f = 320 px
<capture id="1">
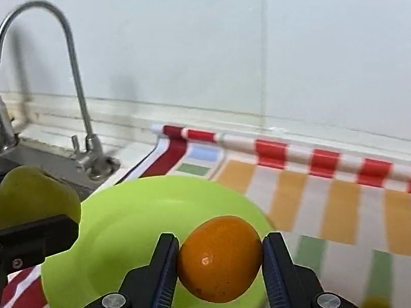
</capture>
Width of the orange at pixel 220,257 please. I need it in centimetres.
About 2.9 cm, judging by the image.
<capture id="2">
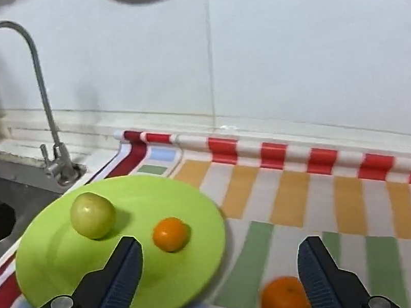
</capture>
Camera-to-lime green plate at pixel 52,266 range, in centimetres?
About 27.3 cm from the camera.
